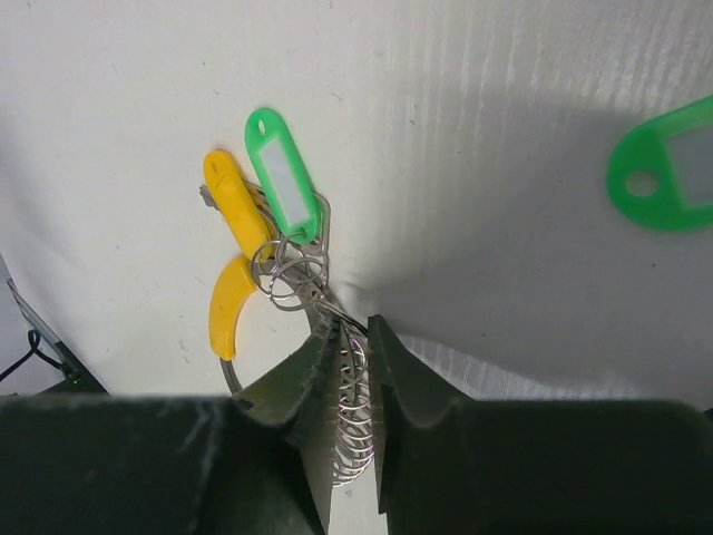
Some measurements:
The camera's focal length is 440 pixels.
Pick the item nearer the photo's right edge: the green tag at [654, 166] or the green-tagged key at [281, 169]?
the green tag
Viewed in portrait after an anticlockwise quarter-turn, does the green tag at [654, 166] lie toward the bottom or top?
top
